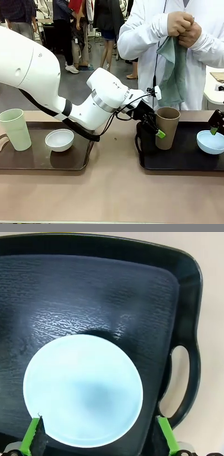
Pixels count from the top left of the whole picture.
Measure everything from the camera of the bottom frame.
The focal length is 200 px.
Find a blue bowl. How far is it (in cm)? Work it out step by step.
Pixel: (84, 389)
Opposite edges: (41, 348), (126, 433)
Span in pixels = sqrt((126 - 41)^2 + (433 - 348)^2) = 120 px
Physical span: about 11.3 cm
Distance from the camera = focal length * physical span / span in pixels = 200 * 11.3 / 120 = 18.8 cm
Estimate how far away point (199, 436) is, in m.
0.246
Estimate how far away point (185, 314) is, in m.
0.198
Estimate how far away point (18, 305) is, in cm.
22.3
